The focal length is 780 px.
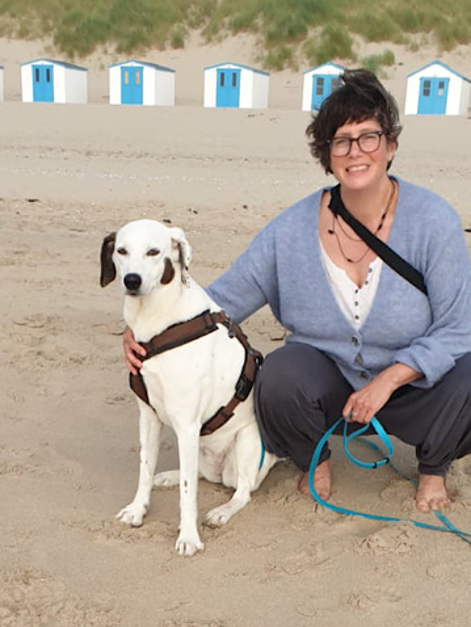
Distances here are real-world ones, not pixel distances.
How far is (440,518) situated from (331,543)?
0.49 m

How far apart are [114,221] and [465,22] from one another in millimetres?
33691

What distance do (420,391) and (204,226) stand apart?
595 centimetres

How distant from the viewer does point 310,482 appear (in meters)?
3.27

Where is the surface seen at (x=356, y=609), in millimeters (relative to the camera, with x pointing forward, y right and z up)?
(2563, 395, -969)

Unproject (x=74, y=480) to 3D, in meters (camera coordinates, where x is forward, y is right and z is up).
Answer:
(3.43, -0.70, -0.73)

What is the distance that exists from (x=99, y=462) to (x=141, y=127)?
15.4 meters

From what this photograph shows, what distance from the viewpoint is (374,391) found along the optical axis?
2950mm

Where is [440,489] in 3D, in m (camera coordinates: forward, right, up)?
(3.24, 0.85, -0.73)

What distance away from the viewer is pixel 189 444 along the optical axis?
9.55 ft

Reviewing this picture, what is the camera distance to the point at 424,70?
2513cm

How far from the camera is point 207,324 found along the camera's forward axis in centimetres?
290

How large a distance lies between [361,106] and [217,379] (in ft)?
3.92

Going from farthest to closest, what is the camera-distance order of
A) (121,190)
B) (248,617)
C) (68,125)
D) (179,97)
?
(179,97) → (68,125) → (121,190) → (248,617)

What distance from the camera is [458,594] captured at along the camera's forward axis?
104 inches

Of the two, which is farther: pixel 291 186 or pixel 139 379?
pixel 291 186

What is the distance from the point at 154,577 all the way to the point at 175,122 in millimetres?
16770

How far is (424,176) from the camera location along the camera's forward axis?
12469mm

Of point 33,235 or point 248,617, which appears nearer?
point 248,617

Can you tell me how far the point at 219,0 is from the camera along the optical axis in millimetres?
44602

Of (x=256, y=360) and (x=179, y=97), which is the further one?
(x=179, y=97)

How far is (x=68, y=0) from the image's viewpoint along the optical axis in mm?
44338

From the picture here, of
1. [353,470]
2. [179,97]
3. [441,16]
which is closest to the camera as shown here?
[353,470]
